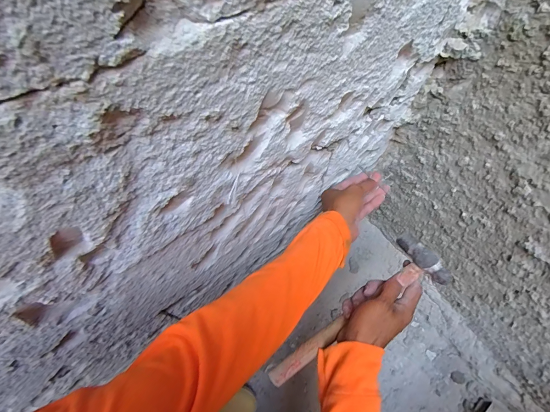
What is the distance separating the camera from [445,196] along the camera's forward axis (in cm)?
49.2

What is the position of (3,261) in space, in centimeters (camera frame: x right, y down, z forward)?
(-17.7, 3.6, 18.9)

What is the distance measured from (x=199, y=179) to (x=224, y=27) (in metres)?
0.12

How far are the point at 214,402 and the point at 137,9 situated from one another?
12.69 inches

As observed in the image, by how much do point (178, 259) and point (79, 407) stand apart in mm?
167

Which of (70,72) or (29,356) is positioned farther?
(29,356)

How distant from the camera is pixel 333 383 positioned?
370 millimetres

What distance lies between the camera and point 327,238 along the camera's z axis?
39.9 cm

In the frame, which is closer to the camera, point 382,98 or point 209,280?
point 382,98

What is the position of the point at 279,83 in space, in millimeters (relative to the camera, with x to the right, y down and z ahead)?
(4, -95, 224)

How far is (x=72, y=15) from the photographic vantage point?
0.11 meters

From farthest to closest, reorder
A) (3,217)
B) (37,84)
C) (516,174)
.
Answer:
(516,174), (3,217), (37,84)

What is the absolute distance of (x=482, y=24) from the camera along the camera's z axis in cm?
32.3

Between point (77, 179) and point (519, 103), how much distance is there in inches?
17.31

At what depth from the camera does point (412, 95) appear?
0.41m

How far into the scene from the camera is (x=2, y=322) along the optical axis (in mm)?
238

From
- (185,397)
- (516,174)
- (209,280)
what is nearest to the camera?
(185,397)

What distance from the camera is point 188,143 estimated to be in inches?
8.39

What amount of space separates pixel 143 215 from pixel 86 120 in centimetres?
10.9

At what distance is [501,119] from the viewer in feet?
1.16

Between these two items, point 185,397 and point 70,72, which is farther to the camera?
point 185,397

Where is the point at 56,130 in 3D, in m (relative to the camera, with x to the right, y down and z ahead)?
(-0.112, -0.039, 0.149)

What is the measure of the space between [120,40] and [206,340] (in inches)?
11.00
